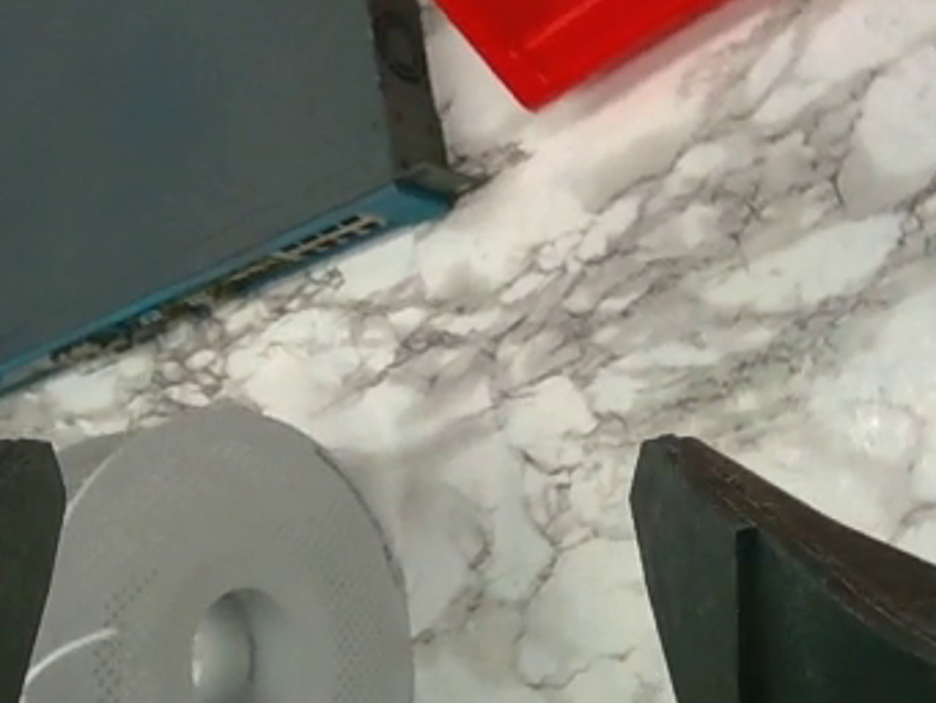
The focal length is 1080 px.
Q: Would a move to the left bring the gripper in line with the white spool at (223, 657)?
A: Yes.
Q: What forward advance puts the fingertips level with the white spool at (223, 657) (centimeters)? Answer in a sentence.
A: Depth-wise, along the approach, the white spool at (223, 657) lies in front of the fingers by 10.4 centimeters.
